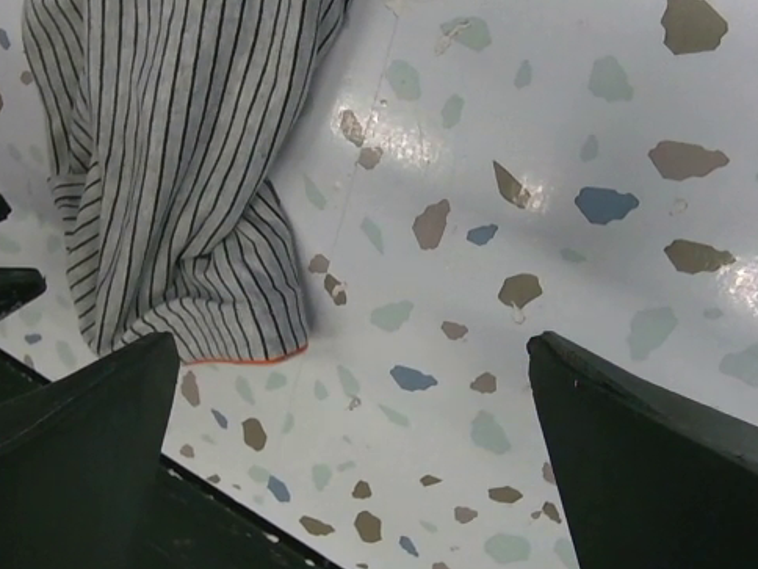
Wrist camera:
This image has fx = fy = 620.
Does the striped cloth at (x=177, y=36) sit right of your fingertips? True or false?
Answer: false
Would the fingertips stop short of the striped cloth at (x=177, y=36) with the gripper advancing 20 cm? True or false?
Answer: false
